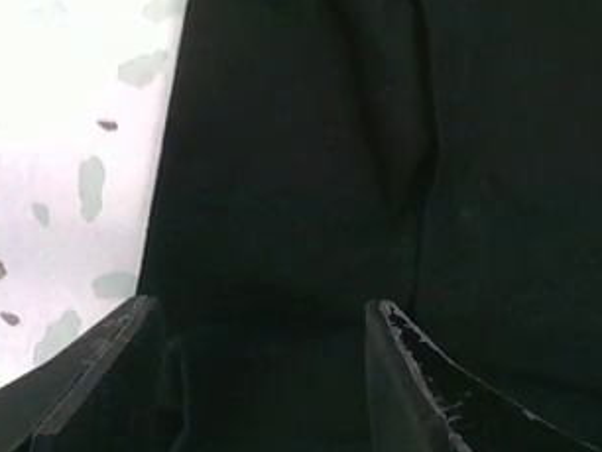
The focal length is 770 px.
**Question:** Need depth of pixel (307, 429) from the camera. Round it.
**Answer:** Roughly 8 inches.

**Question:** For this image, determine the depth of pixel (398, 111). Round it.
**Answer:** Roughly 8 inches.

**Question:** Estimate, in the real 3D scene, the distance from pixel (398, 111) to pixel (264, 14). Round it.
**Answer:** Roughly 2 inches.

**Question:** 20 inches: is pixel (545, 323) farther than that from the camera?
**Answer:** No.

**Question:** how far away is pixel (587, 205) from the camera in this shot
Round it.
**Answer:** Roughly 9 inches.

